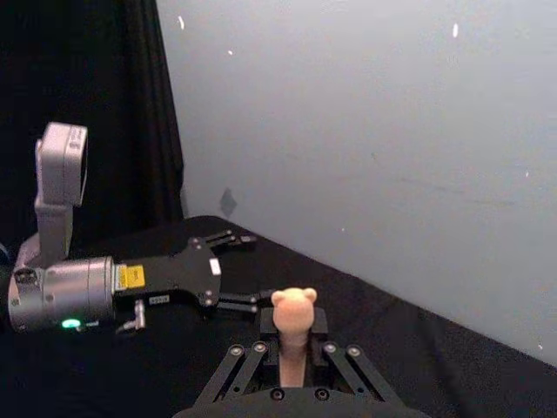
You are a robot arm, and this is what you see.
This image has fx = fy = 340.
In camera coordinates, the stirring spoon at (x=294, y=348) has a depth of 14 cm.
In this photo, of point (x=399, y=25) and point (x=303, y=72), the more distant one is point (x=303, y=72).
Of point (x=281, y=91) and point (x=489, y=89), the one with the larger depth is point (x=281, y=91).
Comparing point (x=36, y=43) with point (x=442, y=19), the nearer to the camera is point (x=442, y=19).
Point (x=253, y=190) has a depth from the camera of 73 cm.
The 3D distance between the stirring spoon at (x=294, y=348) and point (x=399, y=25) comes to 43 cm.
As the crow flies, point (x=281, y=91) to point (x=36, y=43) is 57 cm.
